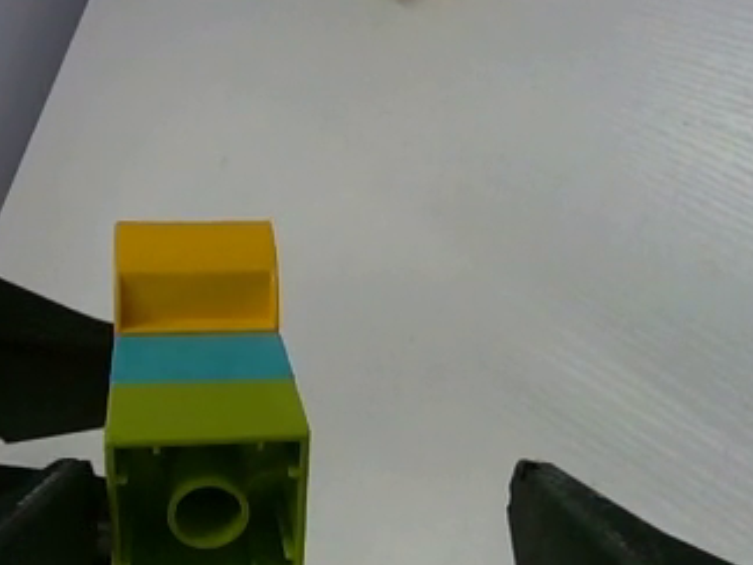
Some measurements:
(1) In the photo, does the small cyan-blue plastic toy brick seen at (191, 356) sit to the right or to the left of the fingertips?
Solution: left
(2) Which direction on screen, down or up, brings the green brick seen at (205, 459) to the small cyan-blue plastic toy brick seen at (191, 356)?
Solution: up
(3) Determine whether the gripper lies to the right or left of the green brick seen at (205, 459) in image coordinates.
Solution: right
